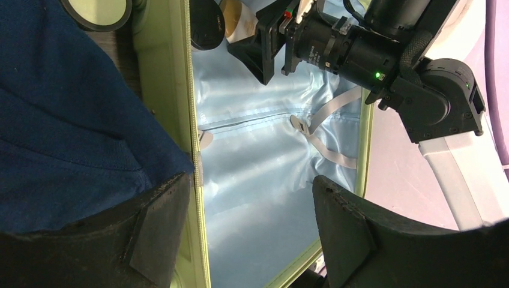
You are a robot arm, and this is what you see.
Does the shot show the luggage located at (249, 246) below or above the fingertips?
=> below
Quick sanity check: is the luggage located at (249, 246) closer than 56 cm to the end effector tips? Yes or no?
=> yes
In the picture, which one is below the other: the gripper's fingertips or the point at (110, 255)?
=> the point at (110, 255)
